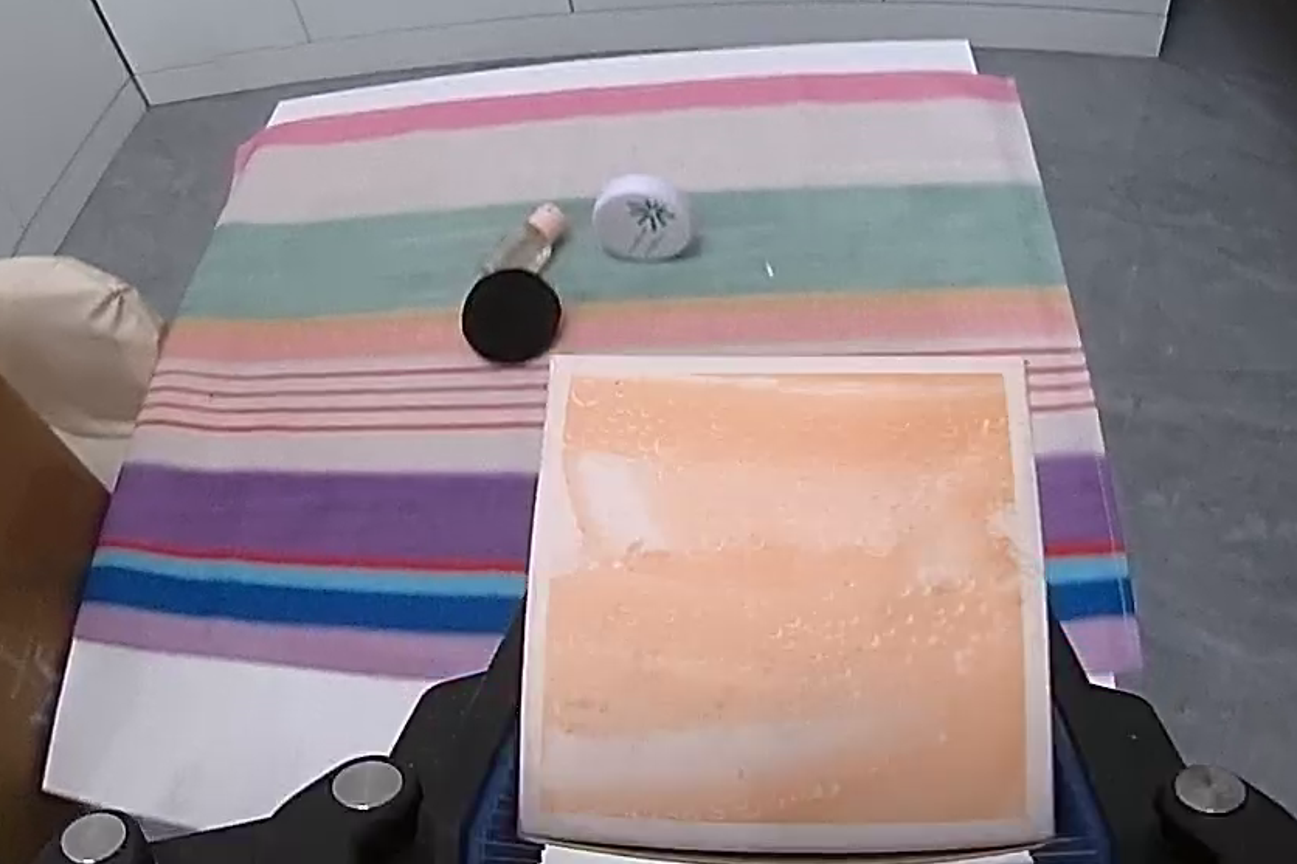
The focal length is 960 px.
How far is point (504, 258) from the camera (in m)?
0.544
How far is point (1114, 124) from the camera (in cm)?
127.6
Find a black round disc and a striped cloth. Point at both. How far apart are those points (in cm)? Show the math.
Black round disc: at (509, 314), depth ≈ 50.9 cm
Striped cloth: at (320, 495), depth ≈ 46.6 cm
Offset in the image plane ≈ 13.7 cm
Depth offset = 50.9 − 46.6 = 4.3 cm
Total distance = √(offset in the image plane² + depth offset²) = √(13.7² + 4.3²) = 14.4 cm
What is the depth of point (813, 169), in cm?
58.9
